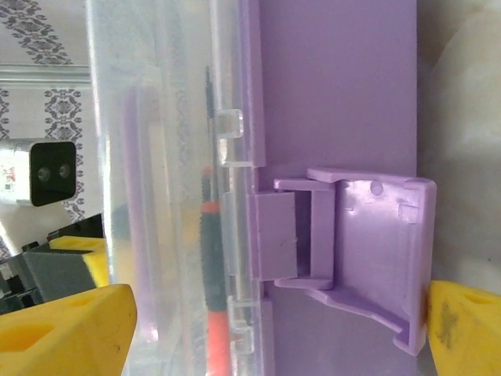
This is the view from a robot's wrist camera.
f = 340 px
How far am I from the purple latch at pixel [378, 216], measured at the fingertips?
1. 37 millimeters 2. 11 millimeters 3. 21 millimeters
1. 37 millimeters
